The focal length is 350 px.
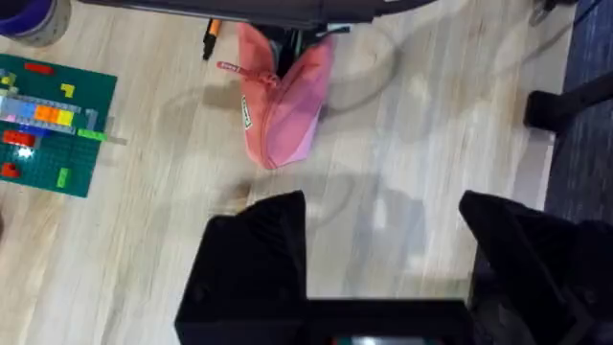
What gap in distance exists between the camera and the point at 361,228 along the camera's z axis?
1.410ft

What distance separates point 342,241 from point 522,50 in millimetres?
336

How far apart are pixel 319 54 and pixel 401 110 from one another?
0.14m

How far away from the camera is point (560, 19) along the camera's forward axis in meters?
0.45

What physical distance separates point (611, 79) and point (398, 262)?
0.28 meters

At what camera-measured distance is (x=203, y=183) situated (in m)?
0.44

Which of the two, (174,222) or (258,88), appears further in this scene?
(174,222)

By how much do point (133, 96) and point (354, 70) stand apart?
286 mm

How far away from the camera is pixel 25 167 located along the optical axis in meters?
0.44

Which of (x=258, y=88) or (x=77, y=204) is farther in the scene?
(x=77, y=204)

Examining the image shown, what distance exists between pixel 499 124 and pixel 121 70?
488 mm

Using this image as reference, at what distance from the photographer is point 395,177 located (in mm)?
434

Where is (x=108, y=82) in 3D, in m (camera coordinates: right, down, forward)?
(-0.251, -0.120, 0.449)

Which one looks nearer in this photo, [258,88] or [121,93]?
[258,88]

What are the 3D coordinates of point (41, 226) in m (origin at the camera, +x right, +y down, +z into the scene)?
(-0.328, 0.063, 0.437)

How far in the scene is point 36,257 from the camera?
43.3 centimetres

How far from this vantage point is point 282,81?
357 mm

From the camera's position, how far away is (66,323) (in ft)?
1.40

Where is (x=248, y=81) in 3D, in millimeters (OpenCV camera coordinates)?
(-59, -101, 375)

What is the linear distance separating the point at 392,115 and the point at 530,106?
169 millimetres

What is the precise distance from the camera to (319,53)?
0.37 metres
